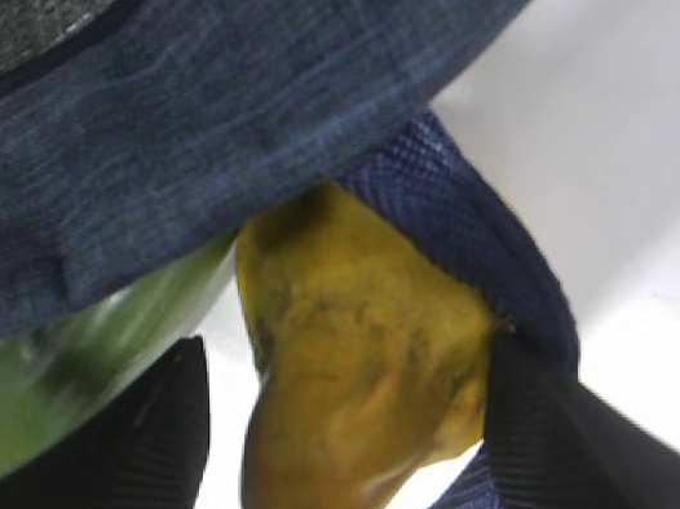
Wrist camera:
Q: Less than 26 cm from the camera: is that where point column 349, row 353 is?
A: Yes
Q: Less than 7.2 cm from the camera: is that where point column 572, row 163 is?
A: No
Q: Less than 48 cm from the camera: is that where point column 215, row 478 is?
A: Yes
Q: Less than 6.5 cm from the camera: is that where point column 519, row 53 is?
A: No
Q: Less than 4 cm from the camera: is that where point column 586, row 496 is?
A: No
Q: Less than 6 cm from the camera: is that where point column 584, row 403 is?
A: No
